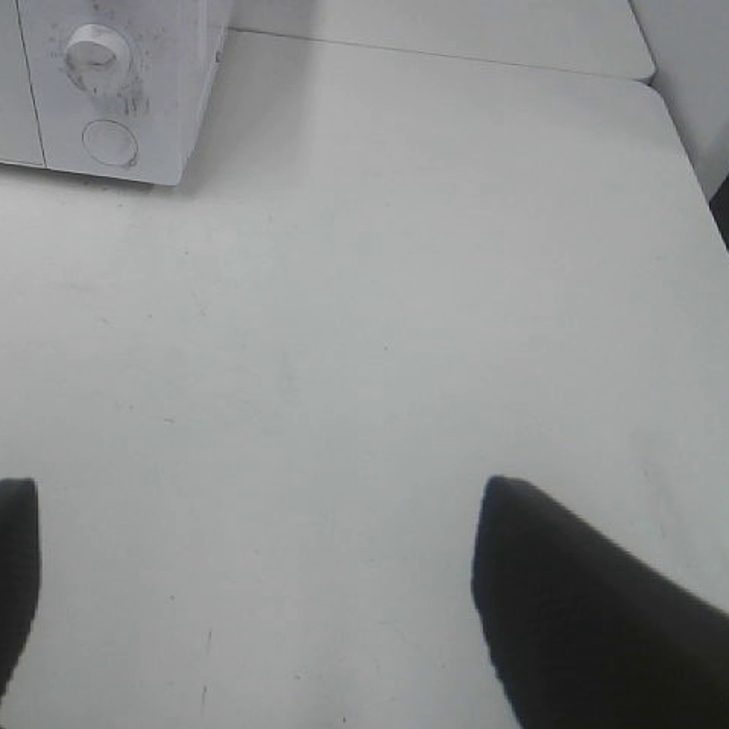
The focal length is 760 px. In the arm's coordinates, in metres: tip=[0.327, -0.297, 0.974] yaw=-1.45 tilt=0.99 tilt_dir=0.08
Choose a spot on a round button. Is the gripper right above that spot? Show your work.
Round button: at (111, 143)
Spot straight below the gripper: below the image
Gap right in the image ~ -0.077 m
Gap up in the image ~ 0.347 m
Image right, in the arm's axes = (cos(yaw), sin(yaw)) = (cos(-1.45), sin(-1.45)) = (0.121, -0.993)
Image up, in the arm's axes = (-sin(yaw), cos(yaw)) = (0.993, 0.121)
Move = gap right * image right + gap up * image up = -0.077 * (0.121, -0.993) + 0.347 * (0.993, 0.121) = (0.335, 0.118) m
Target = tip + move = (0.327, -0.297) + (0.335, 0.118) = (0.662, -0.179) m
Length of the move = sqrt(0.335**2 + 0.118**2) = 0.355 m
Lined up (within 0.02 m)? 0.355 >= 0.02, so no
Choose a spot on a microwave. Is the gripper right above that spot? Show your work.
Microwave: at (90, 87)
Spot straight below the gripper: below the image
Gap right in the image ~ -0.083 m
Gap up in the image ~ 0.333 m
Image right, in the arm's axes = (cos(yaw), sin(yaw)) = (cos(-1.45), sin(-1.45)) = (0.121, -0.993)
Image up, in the arm's axes = (-sin(yaw), cos(yaw)) = (0.993, 0.121)
Move = gap right * image right + gap up * image up = -0.083 * (0.121, -0.993) + 0.333 * (0.993, 0.121) = (0.321, 0.123) m
Target = tip + move = (0.327, -0.297) + (0.321, 0.123) = (0.648, -0.174) m
Length of the move = sqrt(0.321**2 + 0.123**2) = 0.344 m
Lined up (within 0.02 m)? 0.344 >= 0.02, so no
